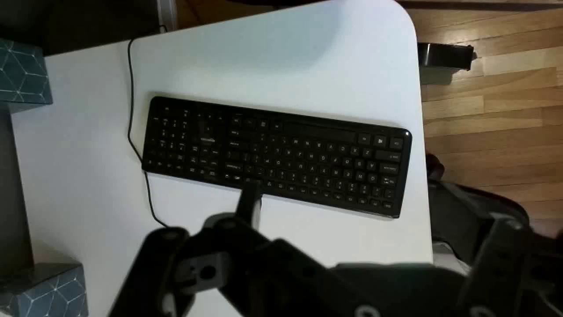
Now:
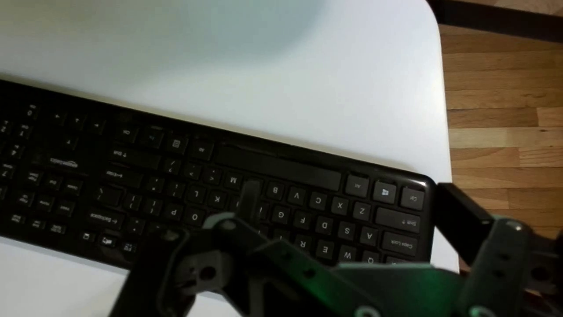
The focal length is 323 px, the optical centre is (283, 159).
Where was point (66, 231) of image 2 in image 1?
[216, 174]
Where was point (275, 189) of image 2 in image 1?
[319, 144]
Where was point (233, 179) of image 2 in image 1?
[295, 141]
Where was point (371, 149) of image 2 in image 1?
[373, 115]
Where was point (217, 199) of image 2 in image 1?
[288, 152]
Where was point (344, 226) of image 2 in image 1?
[357, 161]
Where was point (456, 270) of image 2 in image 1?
[424, 180]
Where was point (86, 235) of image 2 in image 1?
[226, 175]
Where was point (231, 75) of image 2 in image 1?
[287, 79]
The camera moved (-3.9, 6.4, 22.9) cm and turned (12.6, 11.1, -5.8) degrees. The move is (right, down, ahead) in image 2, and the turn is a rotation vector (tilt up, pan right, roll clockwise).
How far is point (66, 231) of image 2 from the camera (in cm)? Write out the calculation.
Same point in image 1: (216, 174)
Lens distortion: small
With the camera's turn undone = (216, 174) rotated by (-12.6, -11.1, 5.8) degrees = (138, 240)
Disparity in x = 138 - 66 = 72 px
Pixels from centre = 138 - 283 = -145 px
Depth = (focal length · move right - pixels from centre · move ahead) / disparity = (323 · (-3.9) - (-145) · 22.9) / 72 = (-1259.7 - (-3320.5)) / 72 = 2060.8 / 72 = 28.6 cm
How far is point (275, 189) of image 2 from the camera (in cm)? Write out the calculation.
Same point in image 1: (319, 144)
Lens distortion: small
With the camera's turn undone = (319, 144) rotated by (-12.6, -11.1, 5.8) degrees = (254, 216)
Disparity in y = 216 - 189 = 27 px
Pixels from centre = 216 - 159 = 57 px
Depth = (focal length · move down - pixels from centre · move ahead) / disparity = (323 · 6.4 - 57 · 22.9) / 27 = (2067.2 - 1305.3) / 27 = 761.9 / 27 = 28.2 cm
